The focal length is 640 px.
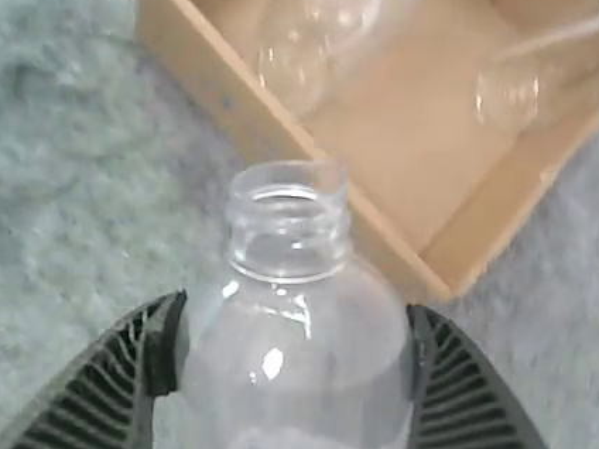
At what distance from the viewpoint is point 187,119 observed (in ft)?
0.992

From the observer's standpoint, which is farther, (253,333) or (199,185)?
(199,185)

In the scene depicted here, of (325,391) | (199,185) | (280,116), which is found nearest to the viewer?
(325,391)

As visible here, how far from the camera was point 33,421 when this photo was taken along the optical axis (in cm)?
9.4

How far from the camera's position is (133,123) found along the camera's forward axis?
11.53 inches

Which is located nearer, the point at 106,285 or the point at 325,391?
the point at 325,391

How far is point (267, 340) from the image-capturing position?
118mm

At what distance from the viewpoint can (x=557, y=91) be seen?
34.6 centimetres

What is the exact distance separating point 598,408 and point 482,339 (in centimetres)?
7.6

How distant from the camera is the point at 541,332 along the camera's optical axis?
1.110ft

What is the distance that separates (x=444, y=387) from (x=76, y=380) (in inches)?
2.41

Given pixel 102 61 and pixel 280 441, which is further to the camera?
pixel 102 61

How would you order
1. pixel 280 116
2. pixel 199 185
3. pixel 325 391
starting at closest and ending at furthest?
pixel 325 391 < pixel 280 116 < pixel 199 185

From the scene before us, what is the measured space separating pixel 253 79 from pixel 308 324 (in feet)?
0.494

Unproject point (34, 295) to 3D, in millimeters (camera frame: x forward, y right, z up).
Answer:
(262, -110, -30)

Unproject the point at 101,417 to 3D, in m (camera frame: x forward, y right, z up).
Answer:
(0.098, -0.031, -0.030)

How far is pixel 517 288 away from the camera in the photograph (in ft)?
1.108

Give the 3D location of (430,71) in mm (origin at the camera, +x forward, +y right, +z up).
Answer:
(350, 71, 84)

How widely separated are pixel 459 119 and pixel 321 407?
0.867 feet

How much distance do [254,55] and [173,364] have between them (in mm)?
222

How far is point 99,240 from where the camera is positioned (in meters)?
0.276

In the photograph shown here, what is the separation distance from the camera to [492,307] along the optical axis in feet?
1.087

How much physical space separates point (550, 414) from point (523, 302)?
2.25 inches
